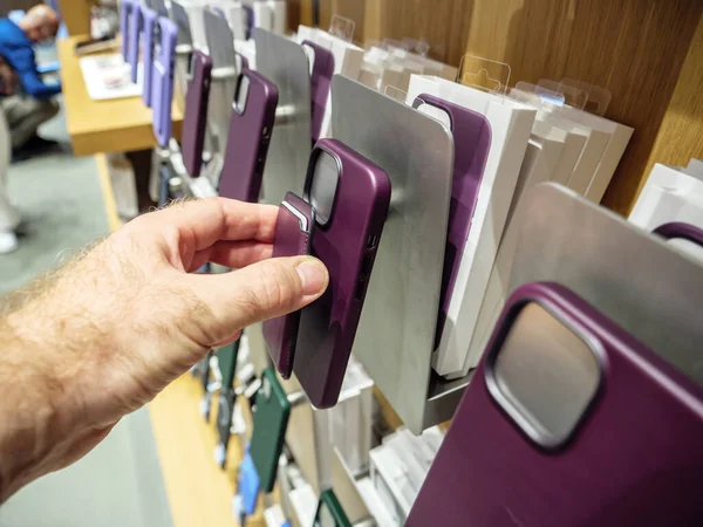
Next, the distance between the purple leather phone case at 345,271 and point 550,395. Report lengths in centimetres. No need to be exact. 15 centimetres.
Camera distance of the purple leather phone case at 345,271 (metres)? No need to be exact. 0.39 metres.
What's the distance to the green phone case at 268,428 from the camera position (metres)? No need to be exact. 0.71 metres.
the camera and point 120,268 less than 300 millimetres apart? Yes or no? No.
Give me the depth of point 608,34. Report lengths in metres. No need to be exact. 0.40 metres.
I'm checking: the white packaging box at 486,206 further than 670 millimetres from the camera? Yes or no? No.
